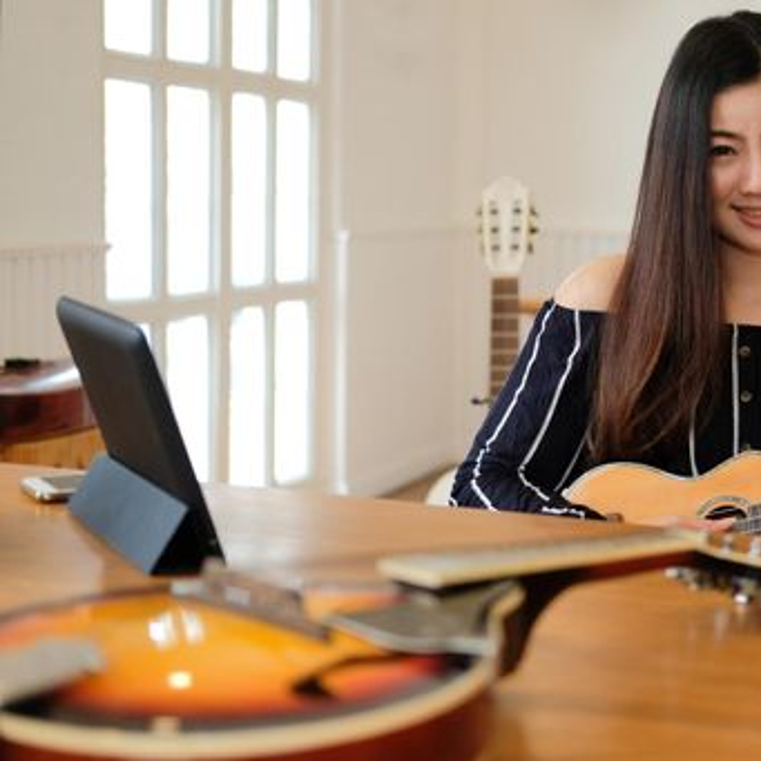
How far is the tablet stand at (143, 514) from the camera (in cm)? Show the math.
Edge pixels: (75, 487), (200, 565)
True size ≈ 11.1 cm
Apparent size = √((200 - 75)² + (565 - 487)²) = 147 px
Focal length ≈ 1560 px
Distance = focal length · true size / apparent size = 1560 · 11.1 / 147 = 117.8 cm
